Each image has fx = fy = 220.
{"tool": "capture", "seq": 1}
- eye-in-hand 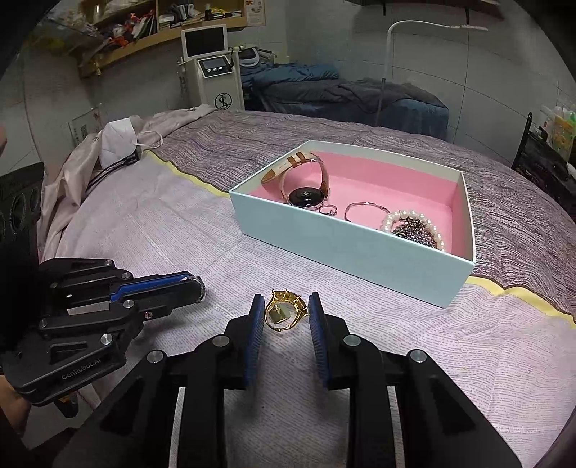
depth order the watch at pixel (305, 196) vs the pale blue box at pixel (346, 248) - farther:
watch
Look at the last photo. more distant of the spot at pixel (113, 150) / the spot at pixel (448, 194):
spot at pixel (113, 150)
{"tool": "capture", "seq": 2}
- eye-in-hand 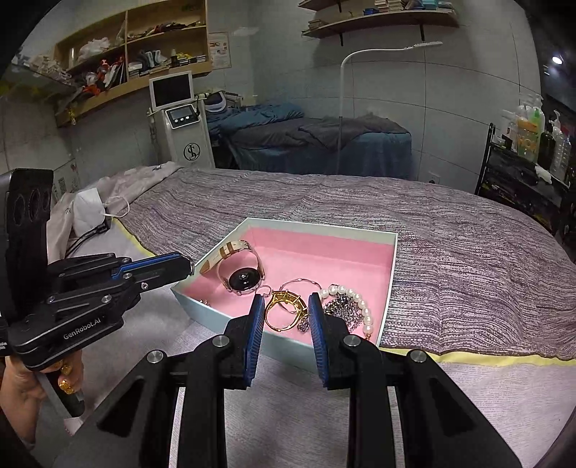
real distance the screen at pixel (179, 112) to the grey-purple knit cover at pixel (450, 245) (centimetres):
173.6
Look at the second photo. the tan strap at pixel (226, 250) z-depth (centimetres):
23.1
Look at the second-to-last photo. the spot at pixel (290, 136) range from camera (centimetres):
42.1
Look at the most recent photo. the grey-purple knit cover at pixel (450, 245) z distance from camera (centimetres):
24.6
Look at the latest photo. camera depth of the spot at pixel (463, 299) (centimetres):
17.6
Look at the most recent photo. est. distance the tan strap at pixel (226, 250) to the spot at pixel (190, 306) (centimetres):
7.1
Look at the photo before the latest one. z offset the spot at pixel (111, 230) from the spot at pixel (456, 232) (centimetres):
7.8
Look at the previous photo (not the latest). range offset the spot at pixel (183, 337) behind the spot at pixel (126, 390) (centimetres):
9.3
